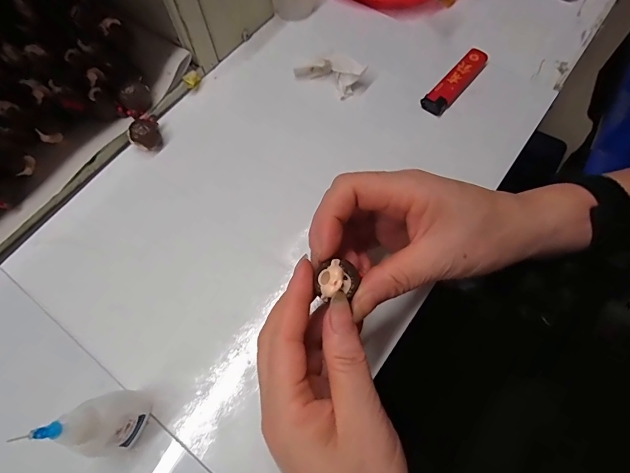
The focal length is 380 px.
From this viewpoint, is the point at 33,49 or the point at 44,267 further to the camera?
the point at 33,49

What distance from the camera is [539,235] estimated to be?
0.727 feet

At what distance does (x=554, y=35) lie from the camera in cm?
37.6

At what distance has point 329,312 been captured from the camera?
19.9 cm

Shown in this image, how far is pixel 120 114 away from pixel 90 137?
0.102 feet

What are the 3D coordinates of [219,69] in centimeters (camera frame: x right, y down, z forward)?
(-9.1, -16.0, 36.3)

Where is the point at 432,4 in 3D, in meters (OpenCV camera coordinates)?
(0.118, -0.232, 0.380)

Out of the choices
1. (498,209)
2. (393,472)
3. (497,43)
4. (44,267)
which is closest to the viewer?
(393,472)

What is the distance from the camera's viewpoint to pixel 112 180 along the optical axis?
32.3 centimetres

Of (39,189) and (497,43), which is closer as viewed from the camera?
(39,189)

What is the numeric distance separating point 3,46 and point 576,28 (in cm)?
54.7

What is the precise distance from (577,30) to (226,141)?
36.8 cm

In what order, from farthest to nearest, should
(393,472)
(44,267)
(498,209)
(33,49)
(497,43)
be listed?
1. (497,43)
2. (33,49)
3. (44,267)
4. (498,209)
5. (393,472)

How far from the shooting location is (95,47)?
339mm

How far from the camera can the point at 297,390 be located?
0.185m

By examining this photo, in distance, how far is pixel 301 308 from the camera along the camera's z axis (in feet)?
0.663

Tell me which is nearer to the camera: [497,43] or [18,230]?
[18,230]

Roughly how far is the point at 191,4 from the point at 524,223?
0.299m

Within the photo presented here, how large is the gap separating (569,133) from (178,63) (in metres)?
1.013

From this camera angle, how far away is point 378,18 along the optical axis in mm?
382

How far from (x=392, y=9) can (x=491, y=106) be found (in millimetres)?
144

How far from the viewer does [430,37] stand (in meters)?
0.384

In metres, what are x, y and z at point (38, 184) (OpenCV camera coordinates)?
(-0.222, -0.042, 0.305)
